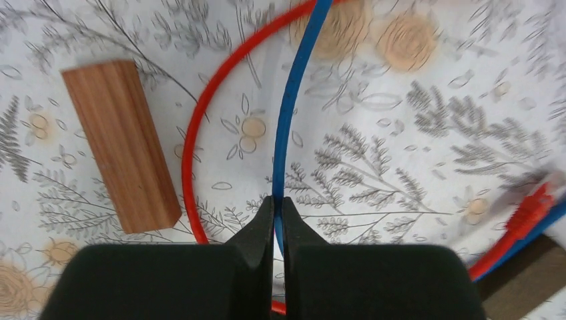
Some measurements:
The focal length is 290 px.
- Estimate depth: pixel <244, 133>. (in centimeters)
= 15.5
- Estimate the camera's range to pixel <418, 149>. (in centimeters)
= 15.7
- Distance of pixel <239, 137> from the lens (centimeters)?
= 15.6
- What's the depth of pixel <46, 289> in this frame (centimeters)?
= 18.9
- How much distance lies between pixel <46, 289> and pixel <239, 137>, point to point (centimeters)?
= 16.9
- the depth at pixel <126, 199> (centimeters)?
= 15.2
- Looking at this photo, what's the depth of pixel <414, 51> (centimeters)?
= 14.1
